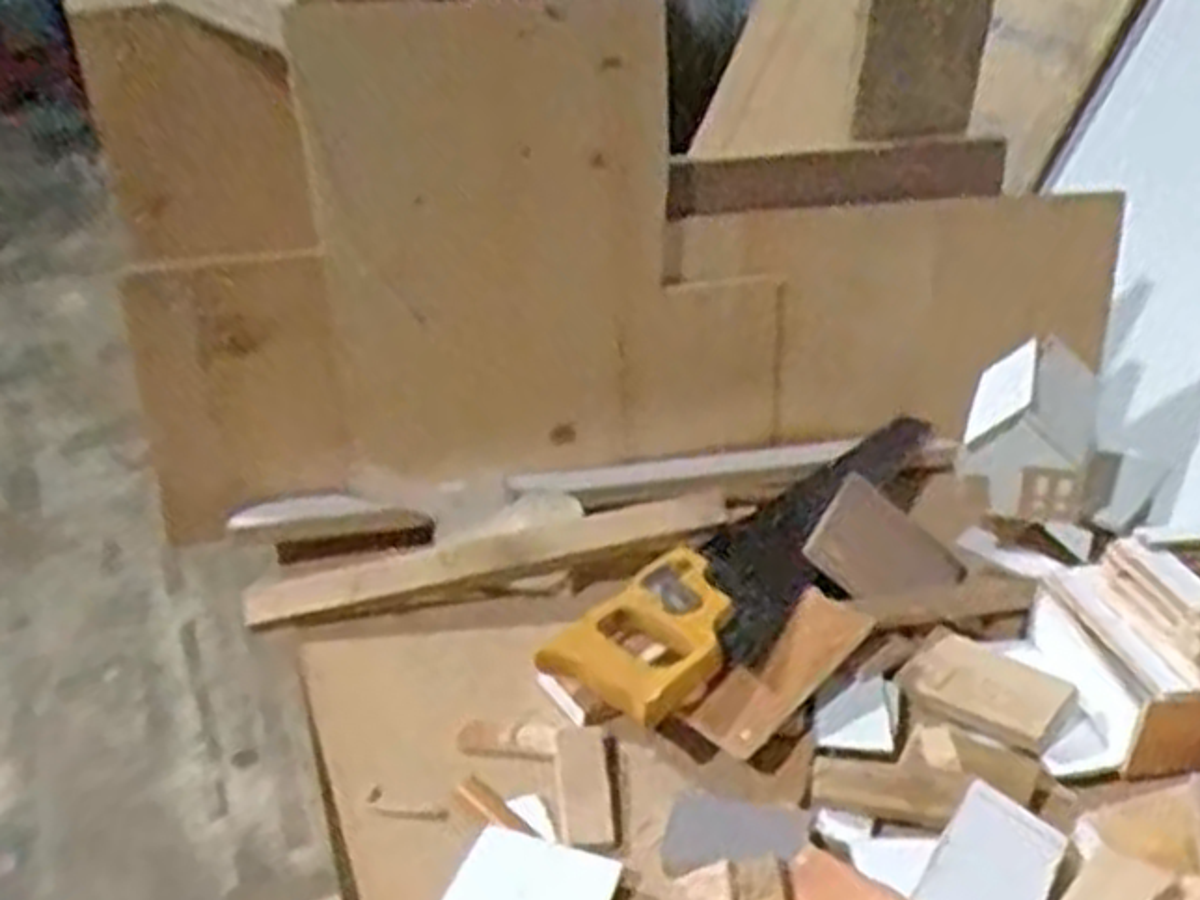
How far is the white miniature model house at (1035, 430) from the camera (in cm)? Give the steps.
Edge pixels: (1035, 337), (1036, 520)
Actual size ≈ 11.7 cm
Apparent size = √((1036 - 1035)² + (520 - 337)²) = 183 px
Focal length ≈ 1280 px
Distance = focal length × actual size / apparent size = 1280 × 11.7 / 183 = 81.8 cm
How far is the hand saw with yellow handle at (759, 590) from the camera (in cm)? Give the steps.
Edge pixels: (536, 668), (931, 430)
Actual size ≈ 30.3 cm
Apparent size = √((931 - 536)² + (668 - 430)²) = 461 px
Distance = focal length × actual size / apparent size = 1280 × 30.3 / 461 = 84.1 cm
